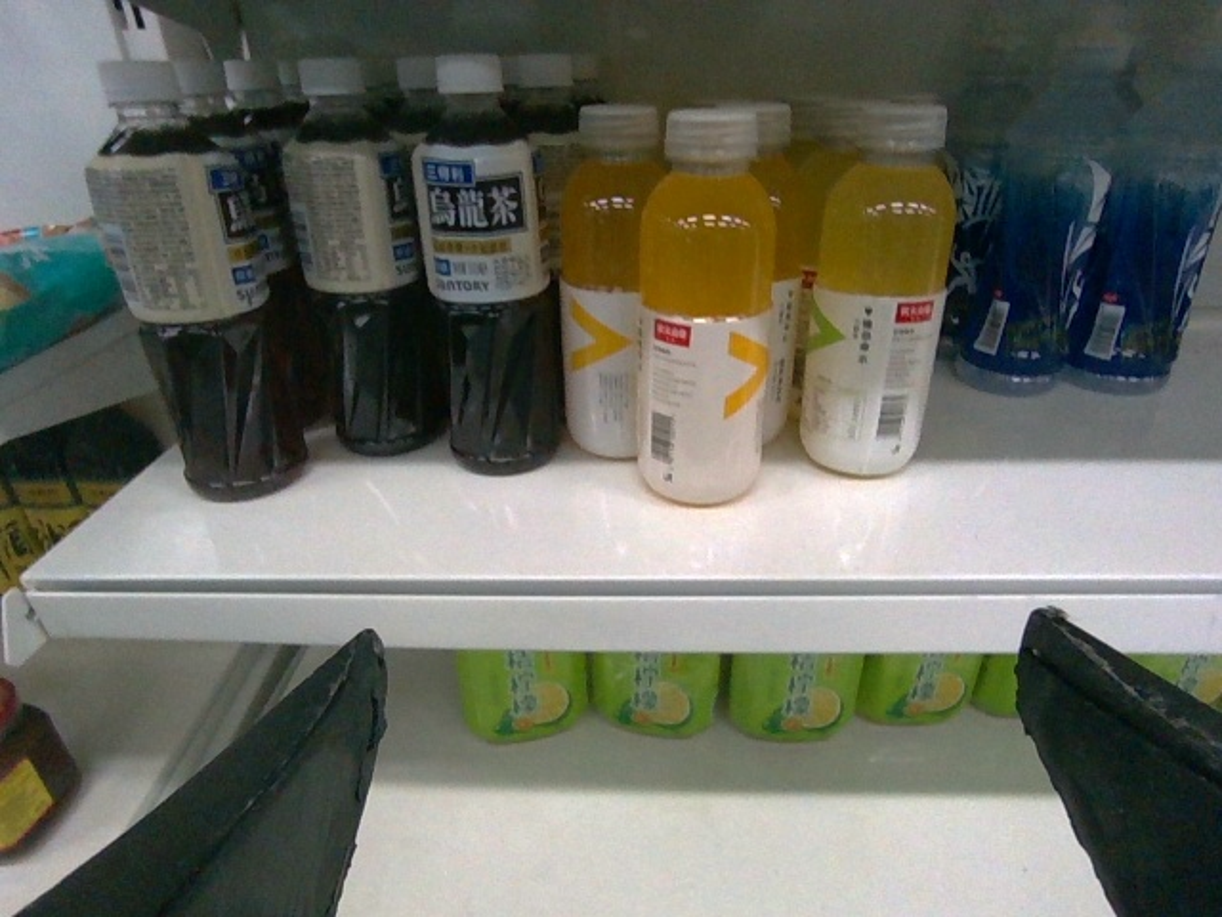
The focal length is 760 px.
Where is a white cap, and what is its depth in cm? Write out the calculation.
Position in the image: (464, 75)
Endpoints: (438, 75), (499, 72)
Size in the image = sqrt((499 - 438)^2 + (75 - 72)^2) = 61 px
Real size: about 2.8 cm
Depth = focal length * real size / size in the image = 760 * 2.8 / 61 = 34.9 cm
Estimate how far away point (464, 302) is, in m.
0.38
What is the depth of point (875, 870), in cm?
49.5
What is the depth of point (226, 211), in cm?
35.0
